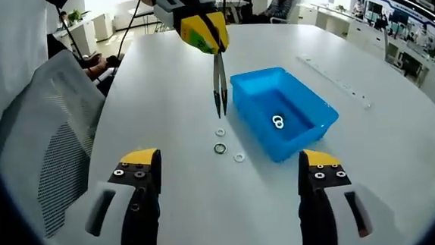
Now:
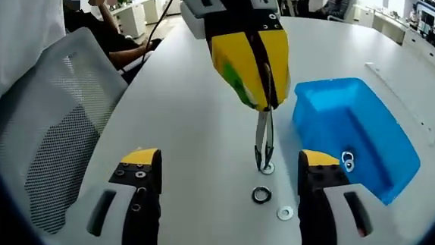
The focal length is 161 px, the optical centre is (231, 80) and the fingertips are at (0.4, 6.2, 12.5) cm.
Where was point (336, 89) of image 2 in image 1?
[263, 77]
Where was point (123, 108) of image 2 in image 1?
[106, 116]
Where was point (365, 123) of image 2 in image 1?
[292, 98]
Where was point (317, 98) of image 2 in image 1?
[247, 85]
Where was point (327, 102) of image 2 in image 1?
[256, 87]
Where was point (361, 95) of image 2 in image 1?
[285, 79]
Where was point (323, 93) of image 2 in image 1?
[252, 81]
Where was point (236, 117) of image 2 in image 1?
[191, 111]
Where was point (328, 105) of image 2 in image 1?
[258, 88]
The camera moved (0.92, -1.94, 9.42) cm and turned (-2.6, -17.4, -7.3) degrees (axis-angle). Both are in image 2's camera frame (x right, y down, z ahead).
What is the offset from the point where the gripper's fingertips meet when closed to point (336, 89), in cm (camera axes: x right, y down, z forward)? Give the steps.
Same point in image 1: (263, 77)
Lens distortion: too large to triangulate
Estimated depth ≈ 18.7 cm
Right of the camera ≈ 14.6 cm
Down from the camera ≈ 1.3 cm
From the fingertips = (right, down, depth) - fingertips = (14.6, 1.3, 18.7) - (0.4, 6.2, 12.5) = (14.2, -4.9, 6.2) cm
Between the fingers? no
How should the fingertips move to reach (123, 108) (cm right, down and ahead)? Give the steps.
Same point in image 1: (106, 116)
Lens distortion: too large to triangulate
Estimated depth ≈ 22.1 cm
Right of the camera ≈ -17.8 cm
Down from the camera ≈ 4.7 cm
From the fingertips = (right, down, depth) - fingertips = (-17.8, 4.7, 22.1) - (0.4, 6.2, 12.5) = (-18.2, -1.5, 9.6) cm
Between the fingers? no
